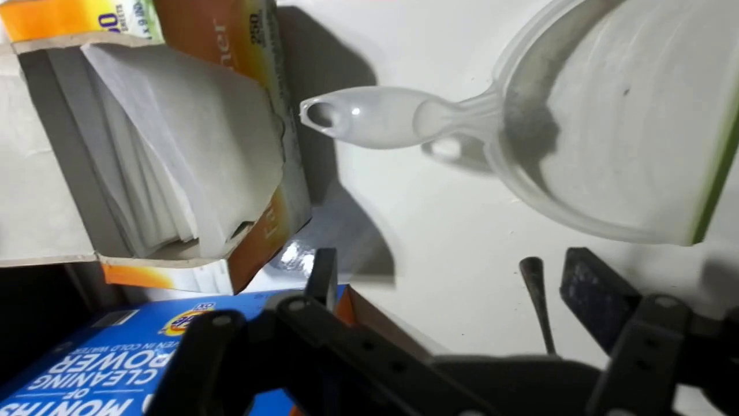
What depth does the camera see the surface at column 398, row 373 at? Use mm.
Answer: Maybe 84 millimetres.
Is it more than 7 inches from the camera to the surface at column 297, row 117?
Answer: yes
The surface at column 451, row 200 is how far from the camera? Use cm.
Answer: Roughly 36.1 centimetres from the viewpoint.
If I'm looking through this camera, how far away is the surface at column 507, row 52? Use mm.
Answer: 310 millimetres from the camera.
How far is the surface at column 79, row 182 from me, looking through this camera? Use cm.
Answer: It's 28.5 centimetres away.
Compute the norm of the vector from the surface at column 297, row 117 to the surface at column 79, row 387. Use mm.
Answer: Just about 278 millimetres.
